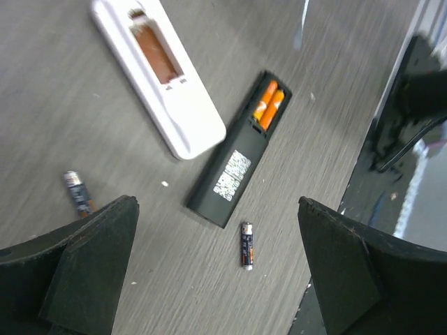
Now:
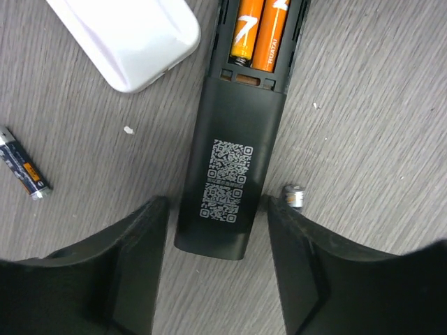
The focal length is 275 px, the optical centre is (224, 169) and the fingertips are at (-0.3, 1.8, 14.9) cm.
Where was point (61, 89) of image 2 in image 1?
[127, 152]
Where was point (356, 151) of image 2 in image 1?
[280, 206]
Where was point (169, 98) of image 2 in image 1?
[193, 166]
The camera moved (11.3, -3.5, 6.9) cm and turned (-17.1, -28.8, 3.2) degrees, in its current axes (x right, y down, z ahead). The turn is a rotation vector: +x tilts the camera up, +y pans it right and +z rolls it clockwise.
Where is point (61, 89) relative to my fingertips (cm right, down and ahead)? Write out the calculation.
Match in image 1: (127, 152)
Lens distortion: small
With the camera's turn undone = (127, 152) rotated by (17.1, 28.8, -3.2) degrees = (266, 68)
Disparity in x = 266 - 61 = 205 px
Pixels from centre = 266 - 224 = 42 px
Depth = (focal length * move right - pixels from centre * move ahead) / disparity = (275 * 11.3 - 42 * 6.9) / 205 = (3107.5 - 289.8) / 205 = 2817.7 / 205 = 13.7 cm
Right of the camera = (x - centre x) * depth / focal length = (61 - 224) * 13.7 / 275 = -8.1 cm
Down from the camera = (y - centre y) * depth / focal length = (89 - 169) * 13.7 / 275 = -4.0 cm
From the fingertips = (right, down, depth) - fingertips = (-8.1, -4.0, 13.7) - (-0.3, 1.8, 14.9) = (-7.8, -5.8, -1.2) cm
Between the fingers? no
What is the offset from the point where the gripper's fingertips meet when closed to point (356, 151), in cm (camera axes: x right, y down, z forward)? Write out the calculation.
Match in image 1: (280, 206)
Lens distortion: small
With the camera's turn undone = (280, 206) rotated by (17.1, 28.8, -3.2) degrees = (460, 111)
Disparity in x = 460 - 356 = 104 px
Pixels from centre = 460 - 224 = 236 px
Depth = (focal length * move right - pixels from centre * move ahead) / disparity = (275 * 11.3 - 236 * 6.9) / 104 = (3107.5 - 1628.4) / 104 = 1479.1 / 104 = 14.2 cm
Right of the camera = (x - centre x) * depth / focal length = (356 - 224) * 14.2 / 275 = 6.8 cm
Down from the camera = (y - centre y) * depth / focal length = (151 - 169) * 14.2 / 275 = -0.9 cm
From the fingertips = (right, down, depth) - fingertips = (6.8, -0.9, 14.2) - (-0.3, 1.8, 14.9) = (7.1, -2.7, -0.7) cm
Between the fingers? no
